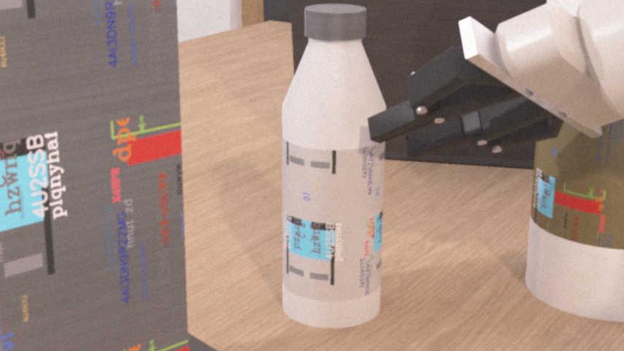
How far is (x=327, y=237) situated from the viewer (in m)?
0.507

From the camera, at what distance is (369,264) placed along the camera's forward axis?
52.0 centimetres

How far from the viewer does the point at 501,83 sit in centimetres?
43.0

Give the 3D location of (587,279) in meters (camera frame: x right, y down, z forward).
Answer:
(0.142, 0.054, 0.530)

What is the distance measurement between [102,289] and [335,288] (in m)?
0.232

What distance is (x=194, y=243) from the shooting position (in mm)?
631

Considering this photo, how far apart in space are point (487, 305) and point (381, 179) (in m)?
0.096

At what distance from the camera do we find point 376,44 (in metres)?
0.752

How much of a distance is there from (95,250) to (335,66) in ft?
0.734

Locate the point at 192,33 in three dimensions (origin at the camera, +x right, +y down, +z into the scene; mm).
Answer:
(-205, -243, 1757)

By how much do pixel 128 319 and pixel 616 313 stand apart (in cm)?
31.0

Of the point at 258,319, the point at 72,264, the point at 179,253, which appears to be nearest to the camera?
the point at 72,264

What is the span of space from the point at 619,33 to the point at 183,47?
88.3 centimetres

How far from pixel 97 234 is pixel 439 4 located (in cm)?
48.2

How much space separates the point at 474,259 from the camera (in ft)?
2.000

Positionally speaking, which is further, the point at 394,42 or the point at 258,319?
the point at 394,42

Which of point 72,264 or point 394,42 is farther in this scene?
point 394,42

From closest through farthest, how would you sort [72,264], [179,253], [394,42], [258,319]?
[72,264] → [179,253] → [258,319] → [394,42]

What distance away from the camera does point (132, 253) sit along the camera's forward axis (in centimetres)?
30.1

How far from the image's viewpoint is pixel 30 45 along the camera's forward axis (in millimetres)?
263

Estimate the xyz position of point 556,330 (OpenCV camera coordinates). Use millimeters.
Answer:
(125, 79, 522)

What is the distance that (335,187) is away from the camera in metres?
0.499
